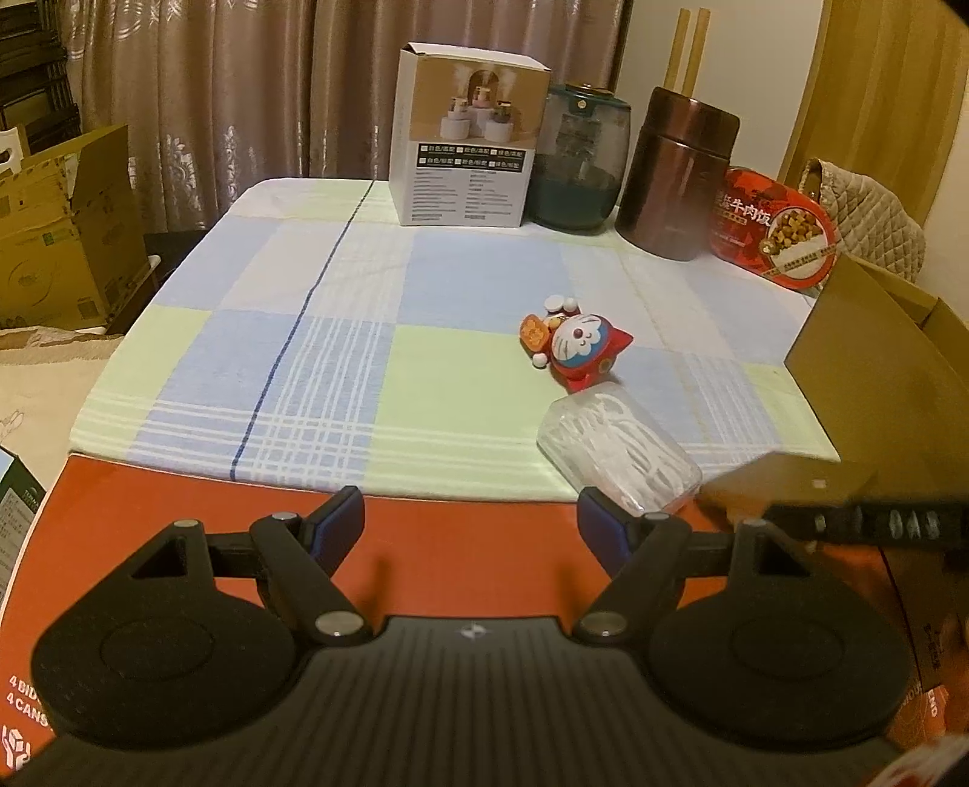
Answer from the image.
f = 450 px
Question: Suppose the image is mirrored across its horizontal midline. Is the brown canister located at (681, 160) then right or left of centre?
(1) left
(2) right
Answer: 2

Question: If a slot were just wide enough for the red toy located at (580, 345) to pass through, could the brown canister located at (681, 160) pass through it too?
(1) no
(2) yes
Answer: 1

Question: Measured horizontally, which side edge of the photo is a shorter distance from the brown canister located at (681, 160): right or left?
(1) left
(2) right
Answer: 2

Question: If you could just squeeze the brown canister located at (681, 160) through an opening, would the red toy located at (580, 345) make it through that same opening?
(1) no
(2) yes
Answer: 2

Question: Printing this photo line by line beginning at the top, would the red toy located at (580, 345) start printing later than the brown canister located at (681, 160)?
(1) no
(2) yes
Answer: 2

